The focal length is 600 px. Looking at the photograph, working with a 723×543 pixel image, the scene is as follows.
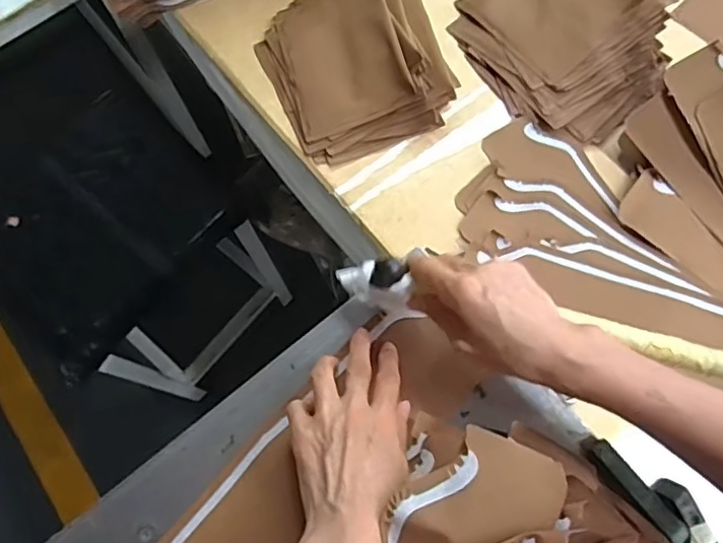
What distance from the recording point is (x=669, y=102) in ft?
2.117

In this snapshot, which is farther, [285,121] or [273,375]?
[285,121]

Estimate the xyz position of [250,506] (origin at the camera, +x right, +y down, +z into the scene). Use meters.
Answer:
(-0.084, 0.176, 0.463)

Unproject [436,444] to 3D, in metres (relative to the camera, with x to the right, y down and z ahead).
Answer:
(0.054, 0.125, 0.449)

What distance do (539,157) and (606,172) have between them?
77 millimetres

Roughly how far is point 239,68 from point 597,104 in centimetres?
44.1

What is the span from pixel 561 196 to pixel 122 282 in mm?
631

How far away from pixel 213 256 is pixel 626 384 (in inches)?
40.10

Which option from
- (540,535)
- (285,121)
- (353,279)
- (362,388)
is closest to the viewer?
(540,535)

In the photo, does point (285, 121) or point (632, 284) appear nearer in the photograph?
point (632, 284)

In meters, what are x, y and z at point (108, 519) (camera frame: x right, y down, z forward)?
(-0.195, 0.189, 0.473)

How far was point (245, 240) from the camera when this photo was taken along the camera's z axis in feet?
4.260

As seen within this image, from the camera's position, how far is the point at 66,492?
53.24 inches

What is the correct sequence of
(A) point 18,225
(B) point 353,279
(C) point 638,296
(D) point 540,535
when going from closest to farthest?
1. (D) point 540,535
2. (B) point 353,279
3. (C) point 638,296
4. (A) point 18,225

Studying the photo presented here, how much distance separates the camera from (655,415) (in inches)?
14.64

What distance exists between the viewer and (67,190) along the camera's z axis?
0.941 meters

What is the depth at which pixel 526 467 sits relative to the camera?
379mm

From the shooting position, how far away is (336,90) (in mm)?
703

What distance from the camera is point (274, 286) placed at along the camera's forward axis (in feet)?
4.396

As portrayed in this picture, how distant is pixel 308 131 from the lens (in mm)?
702

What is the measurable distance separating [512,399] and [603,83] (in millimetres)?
419

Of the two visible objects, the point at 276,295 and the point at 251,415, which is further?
the point at 276,295

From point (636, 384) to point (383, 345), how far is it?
0.637ft
